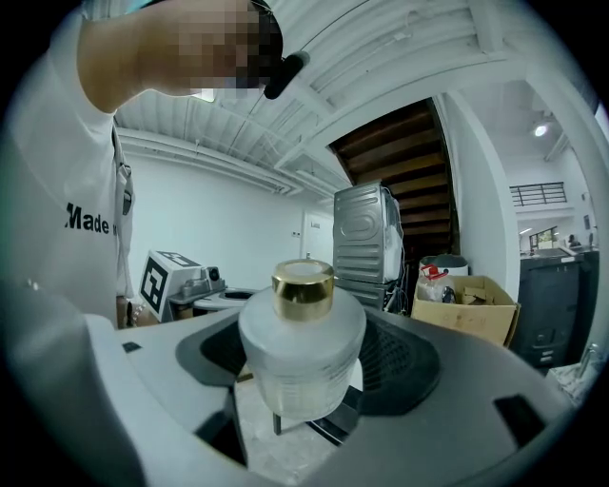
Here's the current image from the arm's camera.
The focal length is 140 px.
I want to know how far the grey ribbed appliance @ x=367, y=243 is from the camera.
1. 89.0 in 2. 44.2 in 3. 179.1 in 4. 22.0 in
2
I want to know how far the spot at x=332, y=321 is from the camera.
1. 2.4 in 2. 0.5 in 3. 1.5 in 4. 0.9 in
1
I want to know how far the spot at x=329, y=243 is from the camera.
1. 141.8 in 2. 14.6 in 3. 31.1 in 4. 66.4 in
1
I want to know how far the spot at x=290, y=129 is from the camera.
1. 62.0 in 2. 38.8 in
1
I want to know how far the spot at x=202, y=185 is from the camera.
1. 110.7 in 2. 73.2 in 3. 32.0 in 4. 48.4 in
2
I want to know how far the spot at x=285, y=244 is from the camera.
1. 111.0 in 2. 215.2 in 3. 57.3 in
1
